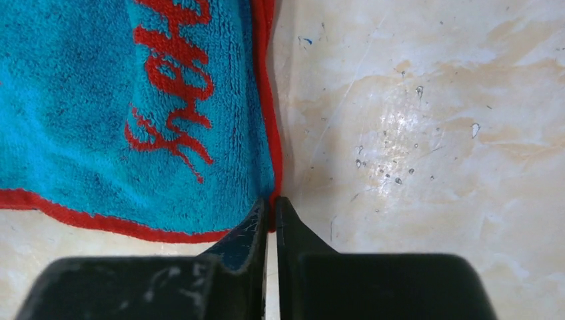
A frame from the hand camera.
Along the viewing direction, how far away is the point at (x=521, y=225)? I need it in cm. 13.6 cm.
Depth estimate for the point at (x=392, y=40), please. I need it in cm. 12.1 cm.
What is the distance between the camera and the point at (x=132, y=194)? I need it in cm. 13.6 cm.
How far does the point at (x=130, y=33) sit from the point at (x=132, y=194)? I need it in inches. 2.8 in.
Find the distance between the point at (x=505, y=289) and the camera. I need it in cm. 14.7 cm.
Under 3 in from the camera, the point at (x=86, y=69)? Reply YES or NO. NO.
